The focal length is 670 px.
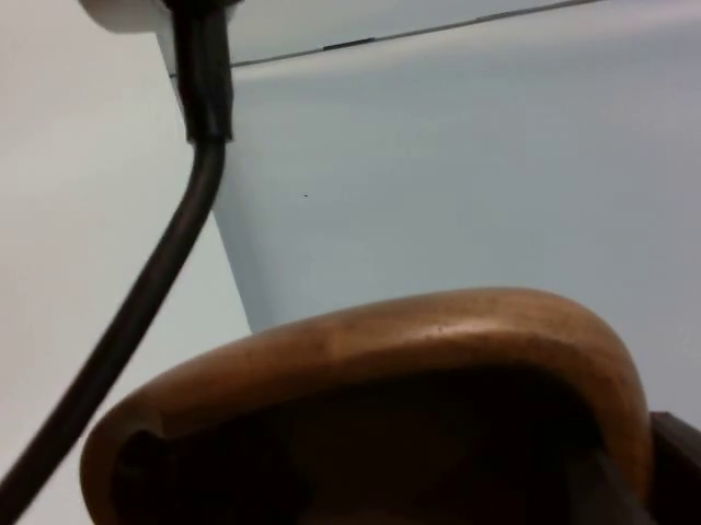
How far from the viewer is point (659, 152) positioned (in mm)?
431

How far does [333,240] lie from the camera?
0.574m

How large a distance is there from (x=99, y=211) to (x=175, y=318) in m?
0.105

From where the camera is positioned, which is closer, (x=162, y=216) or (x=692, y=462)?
(x=692, y=462)

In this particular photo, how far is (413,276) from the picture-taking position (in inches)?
21.90

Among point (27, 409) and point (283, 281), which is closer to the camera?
point (27, 409)

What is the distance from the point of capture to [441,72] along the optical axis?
18.16 inches

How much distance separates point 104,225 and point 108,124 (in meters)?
0.071

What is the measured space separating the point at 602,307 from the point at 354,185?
8.34 inches

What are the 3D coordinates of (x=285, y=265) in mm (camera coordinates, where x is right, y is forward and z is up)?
(-59, 611, 15)

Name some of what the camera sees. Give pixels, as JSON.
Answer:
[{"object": "cup", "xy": [438, 338]}]

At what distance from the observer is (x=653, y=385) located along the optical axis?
50.9cm

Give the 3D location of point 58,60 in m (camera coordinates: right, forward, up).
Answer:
(-0.184, 0.427, 0.140)

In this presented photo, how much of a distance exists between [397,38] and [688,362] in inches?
12.31

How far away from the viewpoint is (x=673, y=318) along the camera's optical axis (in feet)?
1.573

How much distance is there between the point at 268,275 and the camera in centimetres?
62.0

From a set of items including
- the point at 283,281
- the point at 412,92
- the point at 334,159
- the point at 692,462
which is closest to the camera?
the point at 692,462

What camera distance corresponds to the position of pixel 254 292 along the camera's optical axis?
0.611m
